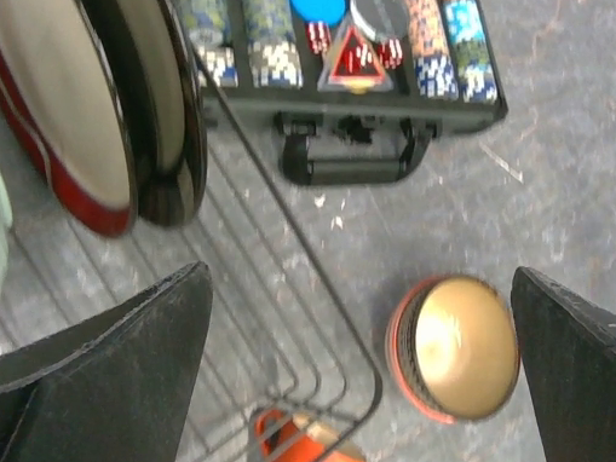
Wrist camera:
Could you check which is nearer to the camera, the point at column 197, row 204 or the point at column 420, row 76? The point at column 197, row 204.
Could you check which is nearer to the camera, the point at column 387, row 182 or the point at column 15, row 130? The point at column 15, row 130.
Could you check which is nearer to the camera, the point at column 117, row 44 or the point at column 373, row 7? The point at column 117, row 44.
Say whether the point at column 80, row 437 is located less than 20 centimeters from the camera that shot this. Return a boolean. True
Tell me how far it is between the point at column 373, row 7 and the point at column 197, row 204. About 27.8 centimeters.
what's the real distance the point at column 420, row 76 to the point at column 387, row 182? About 9.9 centimeters.
